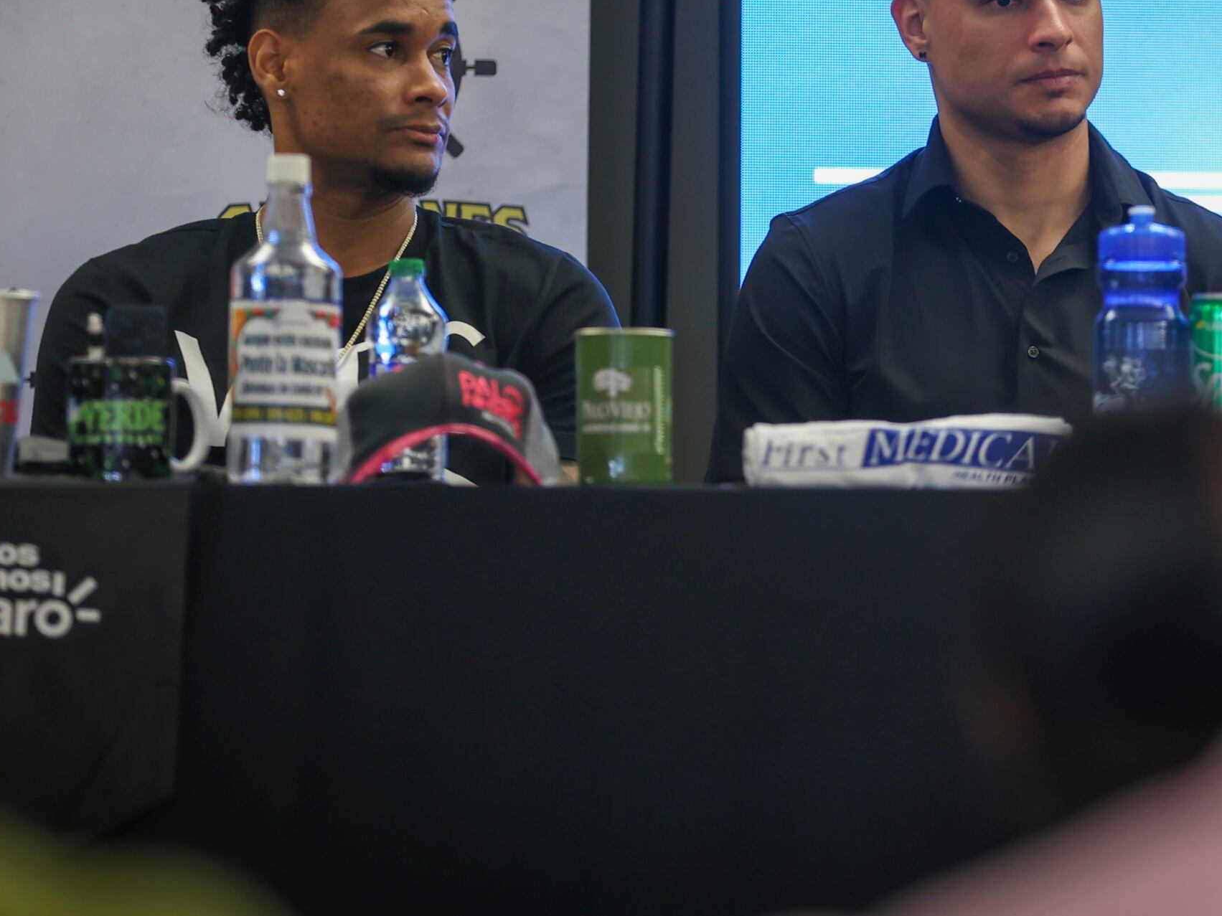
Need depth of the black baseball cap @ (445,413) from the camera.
2.37 m

